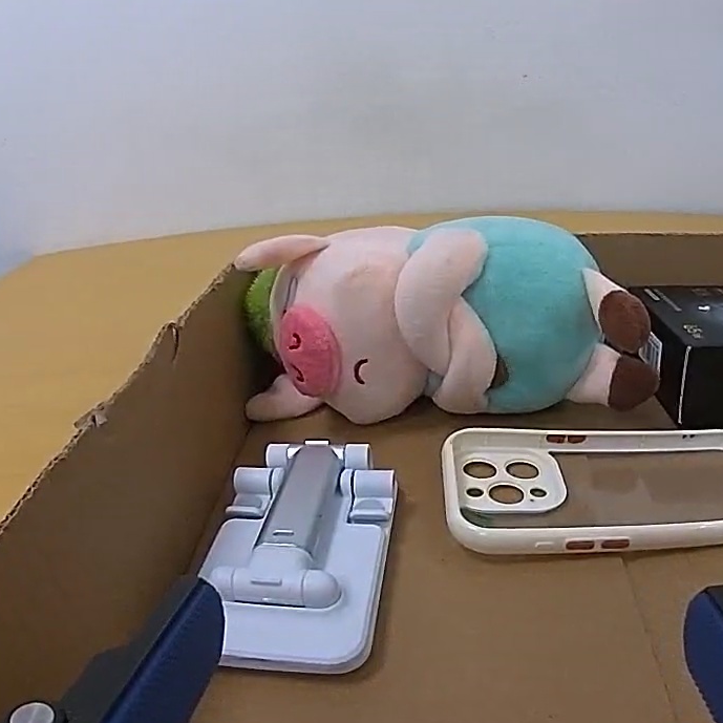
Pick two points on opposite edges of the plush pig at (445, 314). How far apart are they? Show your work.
Physical size ≈ 8.8 cm
Endpoints: (440, 225), (451, 411)
Size in the image = √((451 - 440)² + (411 - 225)²) = 186 px
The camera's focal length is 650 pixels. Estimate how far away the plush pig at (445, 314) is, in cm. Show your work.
Depth = focal length · physical size / size in the image = 650 · 8.8 / 186 = 30.8 cm
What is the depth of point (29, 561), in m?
0.135
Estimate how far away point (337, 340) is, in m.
0.291
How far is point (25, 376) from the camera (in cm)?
42.3
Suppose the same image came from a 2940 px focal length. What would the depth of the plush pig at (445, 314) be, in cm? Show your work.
Depth = focal length · physical size / size in the image = 2940 · 8.8 / 186 = 139.1 cm
